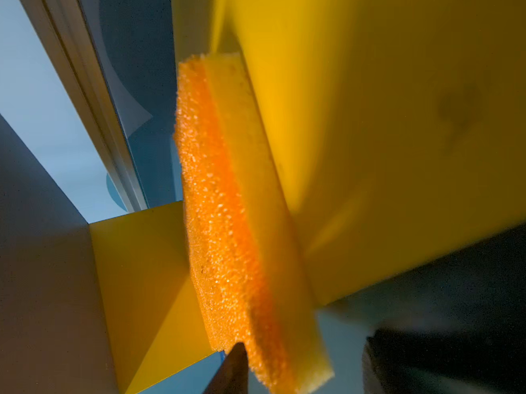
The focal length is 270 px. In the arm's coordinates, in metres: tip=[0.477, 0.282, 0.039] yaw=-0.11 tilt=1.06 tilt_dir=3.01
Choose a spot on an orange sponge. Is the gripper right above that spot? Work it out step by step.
Orange sponge: pixel (248, 268)
Where the gripper would land: (296, 353)
Error right in the image ≈ -0.020 m
Error up in the image ≈ 0.025 m
Image right, in the arm's axes = (cos(yaw), sin(yaw)) = (cos(-0.11), sin(-0.11)) = (0.994, -0.110)
Image up, in the arm's axes = (-sin(yaw), cos(yaw)) = (0.110, 0.994)
Move = error right × image right + error up × image up = -0.020 × (0.994, -0.110) + 0.025 × (0.110, 0.994) = (-0.017, 0.027) m
Goal = tip + move = (0.477, 0.282) + (-0.017, 0.027) = (0.460, 0.309) m
Distance to move = √((-0.017)² + 0.027²) = 0.032 m
Lined up (within 0.02 m)? 0.032 ≥ 0.02, so no
